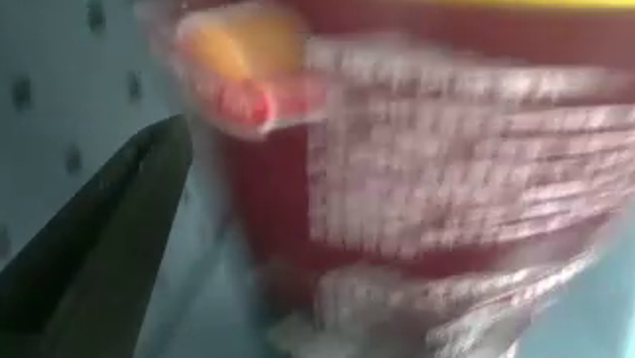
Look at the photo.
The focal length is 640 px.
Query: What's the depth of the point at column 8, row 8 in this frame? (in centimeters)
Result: about 12.9 cm
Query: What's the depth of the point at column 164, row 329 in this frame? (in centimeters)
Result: about 22.0 cm
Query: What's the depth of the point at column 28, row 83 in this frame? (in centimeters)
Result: about 13.9 cm
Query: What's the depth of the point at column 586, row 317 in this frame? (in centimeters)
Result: about 22.0 cm
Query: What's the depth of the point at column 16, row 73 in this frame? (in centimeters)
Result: about 13.5 cm
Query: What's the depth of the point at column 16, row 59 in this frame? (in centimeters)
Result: about 13.4 cm
